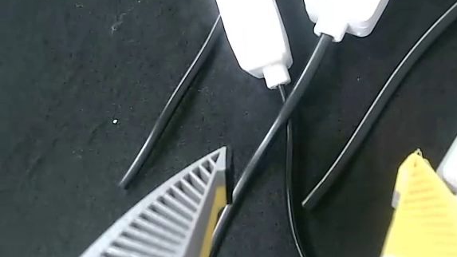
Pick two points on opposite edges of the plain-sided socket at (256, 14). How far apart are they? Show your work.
True span: about 2.2 cm
Opposite edges: (224, 26), (277, 8)
Span in pixels = sqrt((277 - 224)^2 + (26 - 8)^2) = 56 px
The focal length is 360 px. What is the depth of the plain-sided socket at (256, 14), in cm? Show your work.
Depth = focal length * true span / span in pixels = 360 * 2.2 / 56 = 14.1 cm
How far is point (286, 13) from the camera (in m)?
0.166
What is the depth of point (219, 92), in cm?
16.8
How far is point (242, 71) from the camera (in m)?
0.167
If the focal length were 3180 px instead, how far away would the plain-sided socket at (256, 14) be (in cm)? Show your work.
Depth = focal length * true span / span in pixels = 3180 * 2.2 / 56 = 124.9 cm
